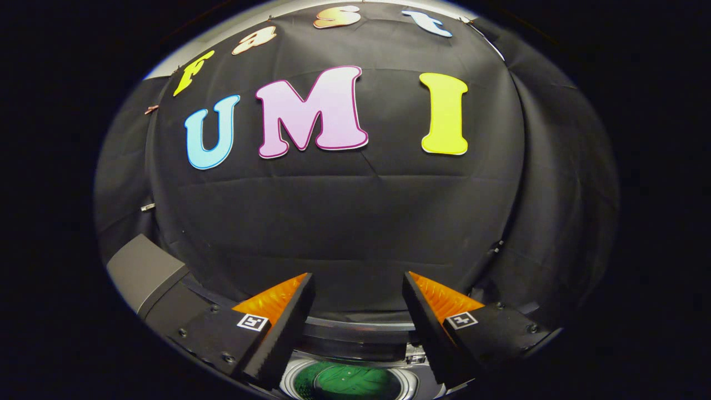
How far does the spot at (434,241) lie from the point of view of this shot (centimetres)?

58.8 centimetres

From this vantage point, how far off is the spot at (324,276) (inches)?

26.2 inches

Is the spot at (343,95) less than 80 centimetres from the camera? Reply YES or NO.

YES

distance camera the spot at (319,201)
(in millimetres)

570 millimetres

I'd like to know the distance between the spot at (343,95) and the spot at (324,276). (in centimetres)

73.7 centimetres

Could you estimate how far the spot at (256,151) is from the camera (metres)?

0.528 metres

